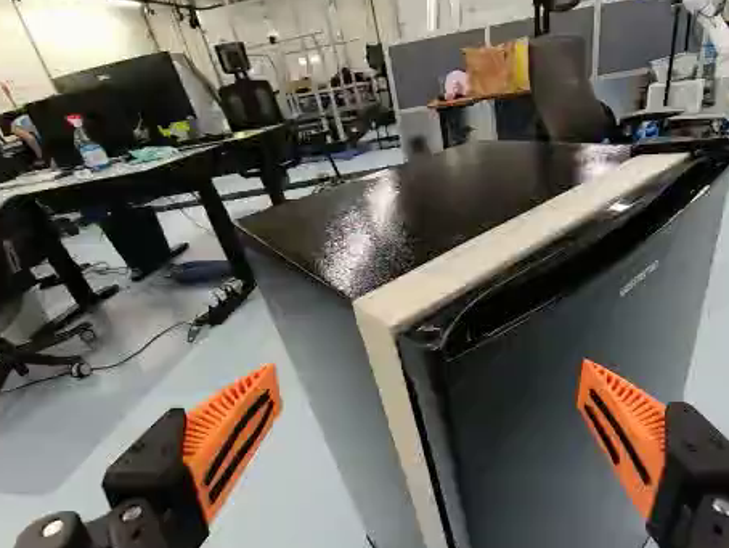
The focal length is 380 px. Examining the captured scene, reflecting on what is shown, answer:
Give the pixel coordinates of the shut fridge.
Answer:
(431, 217)

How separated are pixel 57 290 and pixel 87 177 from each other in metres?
1.89

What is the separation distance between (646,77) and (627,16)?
20.93 inches

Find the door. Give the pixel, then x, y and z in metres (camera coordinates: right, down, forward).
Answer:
[559,436], at (0.171, 0.143, 0.307)

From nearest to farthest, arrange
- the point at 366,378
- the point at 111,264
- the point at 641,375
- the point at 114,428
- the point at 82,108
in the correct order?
the point at 366,378
the point at 641,375
the point at 114,428
the point at 82,108
the point at 111,264

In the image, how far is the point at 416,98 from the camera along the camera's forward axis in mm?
3419

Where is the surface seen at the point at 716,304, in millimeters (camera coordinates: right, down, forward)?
(1324, 113, 1230)

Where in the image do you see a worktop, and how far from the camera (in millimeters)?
(143,172), 1473 millimeters

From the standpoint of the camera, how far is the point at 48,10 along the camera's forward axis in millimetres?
5428

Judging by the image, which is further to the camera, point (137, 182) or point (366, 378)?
point (137, 182)

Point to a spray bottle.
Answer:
[87, 147]

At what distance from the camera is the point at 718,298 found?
1258 mm

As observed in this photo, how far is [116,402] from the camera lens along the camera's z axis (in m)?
1.65

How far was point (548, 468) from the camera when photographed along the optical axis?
1.026 ft

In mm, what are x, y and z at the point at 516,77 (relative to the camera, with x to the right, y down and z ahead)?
(1059, -1367, 2579)

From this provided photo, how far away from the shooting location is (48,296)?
9.607 feet

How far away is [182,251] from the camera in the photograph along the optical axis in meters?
3.38

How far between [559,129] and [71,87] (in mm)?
2031

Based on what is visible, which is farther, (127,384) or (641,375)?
(127,384)

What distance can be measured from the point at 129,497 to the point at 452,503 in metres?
0.23

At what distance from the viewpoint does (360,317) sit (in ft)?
0.86
